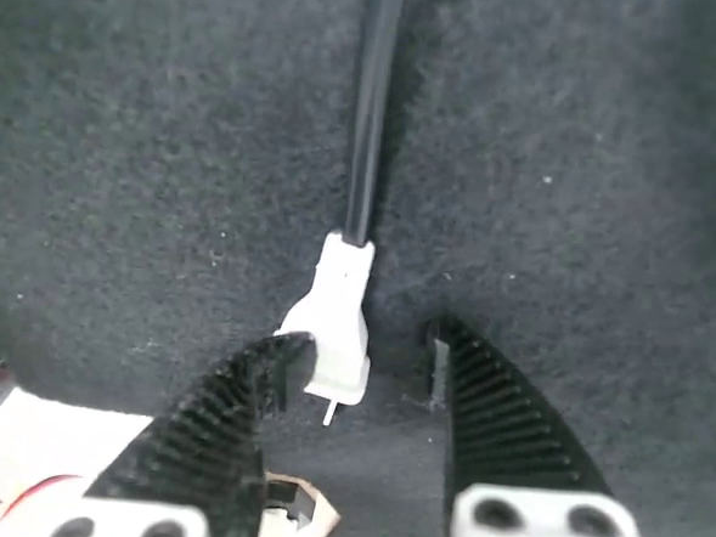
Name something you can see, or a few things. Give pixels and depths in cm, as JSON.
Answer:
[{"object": "small plug", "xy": [339, 326], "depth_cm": 12.4}]

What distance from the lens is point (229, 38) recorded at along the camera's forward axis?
8.8 cm

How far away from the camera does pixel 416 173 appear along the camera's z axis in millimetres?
99

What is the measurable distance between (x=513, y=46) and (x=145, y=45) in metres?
0.059

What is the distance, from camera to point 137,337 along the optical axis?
0.468 feet

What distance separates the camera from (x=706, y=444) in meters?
0.131

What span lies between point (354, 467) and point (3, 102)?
0.425 ft

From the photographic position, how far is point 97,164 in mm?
109

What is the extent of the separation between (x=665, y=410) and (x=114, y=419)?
0.152m

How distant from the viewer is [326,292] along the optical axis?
0.119 metres

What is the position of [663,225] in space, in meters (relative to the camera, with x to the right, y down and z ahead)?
(0.052, -0.007, 0.096)

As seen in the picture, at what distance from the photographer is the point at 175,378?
0.498 feet

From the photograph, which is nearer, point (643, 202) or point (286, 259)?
point (643, 202)

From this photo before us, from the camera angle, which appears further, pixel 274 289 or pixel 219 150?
pixel 274 289

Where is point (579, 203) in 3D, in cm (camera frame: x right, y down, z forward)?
(3.8, -1.1, 9.7)

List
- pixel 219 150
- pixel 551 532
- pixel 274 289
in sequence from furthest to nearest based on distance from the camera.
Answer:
pixel 274 289, pixel 219 150, pixel 551 532

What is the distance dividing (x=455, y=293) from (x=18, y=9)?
9.4 centimetres

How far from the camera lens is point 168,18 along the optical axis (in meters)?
0.088
